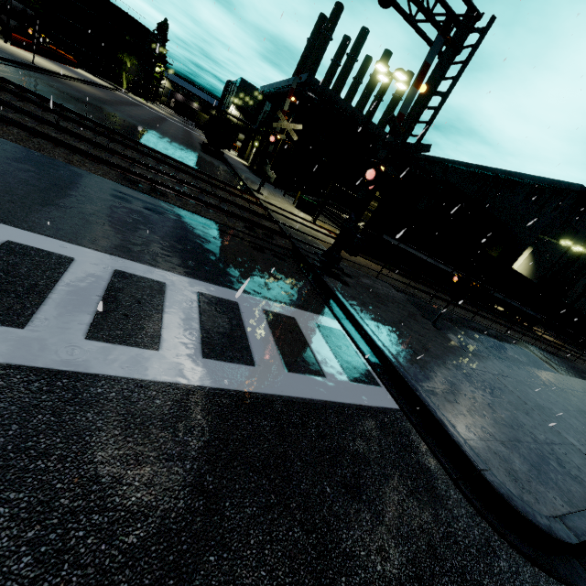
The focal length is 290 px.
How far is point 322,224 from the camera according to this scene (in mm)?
23938

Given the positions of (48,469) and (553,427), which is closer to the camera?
(48,469)

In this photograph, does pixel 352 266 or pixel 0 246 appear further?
pixel 352 266

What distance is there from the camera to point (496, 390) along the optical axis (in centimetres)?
828

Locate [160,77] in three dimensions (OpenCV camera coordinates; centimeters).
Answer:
(-3350, -5460, 7419)

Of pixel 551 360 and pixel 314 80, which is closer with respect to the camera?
pixel 551 360

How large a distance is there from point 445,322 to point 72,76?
1572 inches

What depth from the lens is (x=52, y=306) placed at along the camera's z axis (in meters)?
3.66

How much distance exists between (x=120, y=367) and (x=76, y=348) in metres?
0.52

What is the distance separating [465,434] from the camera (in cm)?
529

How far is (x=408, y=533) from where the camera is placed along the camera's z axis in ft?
10.9

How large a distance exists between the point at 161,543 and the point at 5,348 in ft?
7.91

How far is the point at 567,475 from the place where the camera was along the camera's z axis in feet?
19.1

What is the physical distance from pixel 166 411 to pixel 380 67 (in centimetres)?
2111

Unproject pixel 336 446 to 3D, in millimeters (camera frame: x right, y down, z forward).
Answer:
(582, 2051, 3918)

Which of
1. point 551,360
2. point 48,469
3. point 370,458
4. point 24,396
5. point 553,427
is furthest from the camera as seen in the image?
point 551,360

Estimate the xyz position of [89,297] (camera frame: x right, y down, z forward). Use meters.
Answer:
(-2.85, 0.06, 4.10)

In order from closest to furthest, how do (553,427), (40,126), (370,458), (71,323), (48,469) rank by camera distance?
(48,469), (71,323), (370,458), (553,427), (40,126)

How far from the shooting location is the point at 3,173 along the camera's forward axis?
5965 mm

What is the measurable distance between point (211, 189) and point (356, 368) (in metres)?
11.9

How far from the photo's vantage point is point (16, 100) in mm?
10969

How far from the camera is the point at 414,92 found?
815 centimetres

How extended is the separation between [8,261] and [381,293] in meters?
10.8
